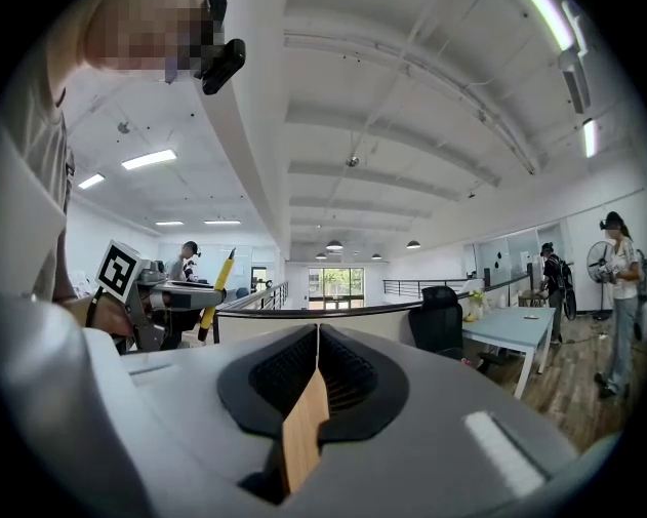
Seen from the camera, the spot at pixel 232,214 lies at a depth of 16.6ft.
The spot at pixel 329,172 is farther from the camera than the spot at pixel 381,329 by 7.8ft.
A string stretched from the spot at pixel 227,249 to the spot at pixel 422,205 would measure 24.0ft.
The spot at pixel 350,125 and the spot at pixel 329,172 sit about 4.8ft from each other.
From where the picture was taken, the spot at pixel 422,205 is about 16.3ft away.
